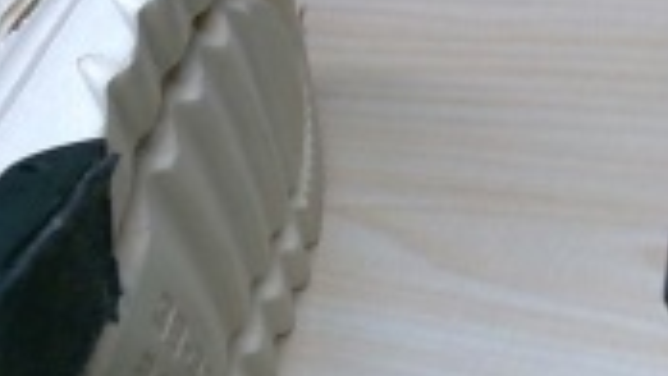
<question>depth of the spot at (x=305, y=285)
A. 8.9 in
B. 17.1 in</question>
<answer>A. 8.9 in</answer>
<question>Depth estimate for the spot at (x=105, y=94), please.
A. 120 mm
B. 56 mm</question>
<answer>A. 120 mm</answer>
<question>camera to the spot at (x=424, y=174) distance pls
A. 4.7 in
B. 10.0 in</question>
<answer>B. 10.0 in</answer>
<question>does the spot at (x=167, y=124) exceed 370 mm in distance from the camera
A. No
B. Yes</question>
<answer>A. No</answer>
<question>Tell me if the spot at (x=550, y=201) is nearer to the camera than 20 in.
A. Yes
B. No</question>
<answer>A. Yes</answer>
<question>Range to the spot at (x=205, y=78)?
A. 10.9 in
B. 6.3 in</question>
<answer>B. 6.3 in</answer>
